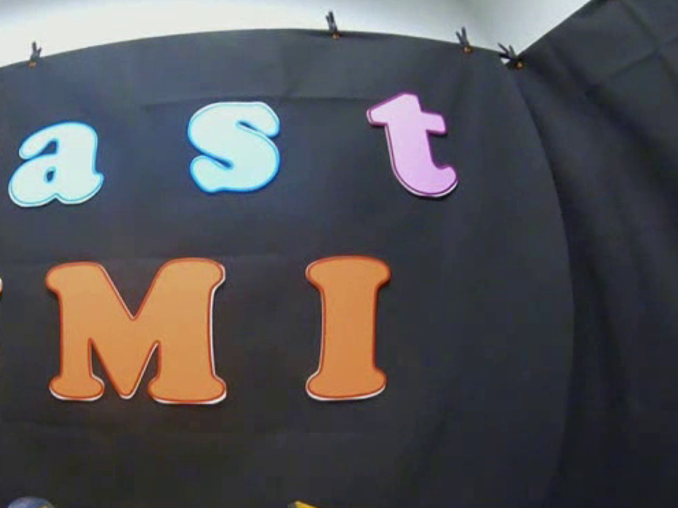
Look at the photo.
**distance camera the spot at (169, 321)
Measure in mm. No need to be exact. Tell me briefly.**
791 millimeters or so.

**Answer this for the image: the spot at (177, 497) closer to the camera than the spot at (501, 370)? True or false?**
true

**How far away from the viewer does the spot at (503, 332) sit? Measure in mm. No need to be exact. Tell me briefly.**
Approximately 902 millimeters.

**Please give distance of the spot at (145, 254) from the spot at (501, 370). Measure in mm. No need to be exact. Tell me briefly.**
It comes to 778 millimeters.

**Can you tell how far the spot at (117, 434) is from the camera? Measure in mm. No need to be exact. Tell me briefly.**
729 millimeters, roughly.

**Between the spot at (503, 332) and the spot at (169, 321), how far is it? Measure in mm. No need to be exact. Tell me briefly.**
Close to 685 millimeters.

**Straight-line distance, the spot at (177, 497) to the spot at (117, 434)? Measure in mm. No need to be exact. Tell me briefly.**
Around 195 millimeters.

